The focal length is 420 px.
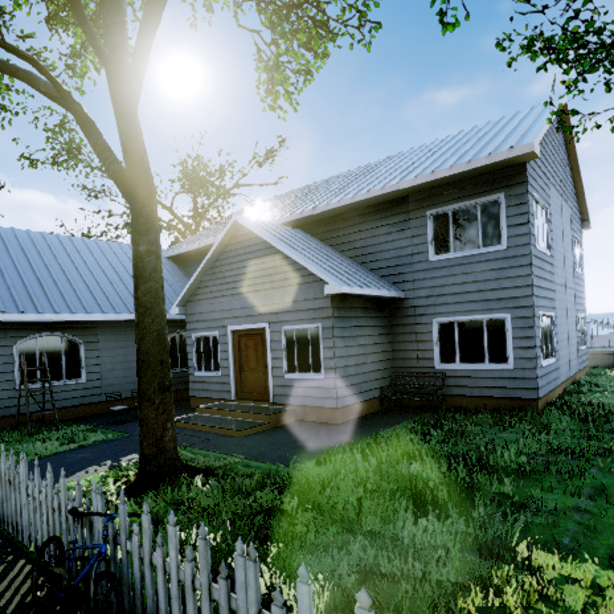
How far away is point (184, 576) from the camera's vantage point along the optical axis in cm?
289

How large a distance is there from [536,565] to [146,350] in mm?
5807

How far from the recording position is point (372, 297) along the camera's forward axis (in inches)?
464

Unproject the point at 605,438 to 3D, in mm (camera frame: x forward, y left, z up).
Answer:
(7958, -5567, -2489)

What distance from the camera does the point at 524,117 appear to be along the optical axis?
1380cm

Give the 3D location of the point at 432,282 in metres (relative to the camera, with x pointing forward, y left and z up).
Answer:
(12.03, -3.46, 0.64)

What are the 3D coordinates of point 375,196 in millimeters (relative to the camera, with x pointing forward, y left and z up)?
(12548, -1933, 3128)

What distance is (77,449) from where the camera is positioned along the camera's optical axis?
9.19 metres

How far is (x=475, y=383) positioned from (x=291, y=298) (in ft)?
17.5

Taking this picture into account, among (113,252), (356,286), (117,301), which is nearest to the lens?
(356,286)

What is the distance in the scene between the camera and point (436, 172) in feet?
37.6

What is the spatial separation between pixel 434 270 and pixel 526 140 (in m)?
3.64

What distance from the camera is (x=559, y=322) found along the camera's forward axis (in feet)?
42.8

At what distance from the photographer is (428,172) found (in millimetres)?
11675

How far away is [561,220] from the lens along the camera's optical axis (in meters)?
14.5

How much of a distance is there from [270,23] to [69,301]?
9.84 meters

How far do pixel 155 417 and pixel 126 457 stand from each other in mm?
2539

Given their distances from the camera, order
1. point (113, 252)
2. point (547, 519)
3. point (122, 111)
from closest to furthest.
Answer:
point (547, 519), point (122, 111), point (113, 252)

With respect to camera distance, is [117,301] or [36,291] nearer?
[36,291]

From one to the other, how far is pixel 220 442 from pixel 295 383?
2.75 meters

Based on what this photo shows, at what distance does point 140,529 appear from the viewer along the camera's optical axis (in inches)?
200

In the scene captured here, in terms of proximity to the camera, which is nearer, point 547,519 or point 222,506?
point 547,519
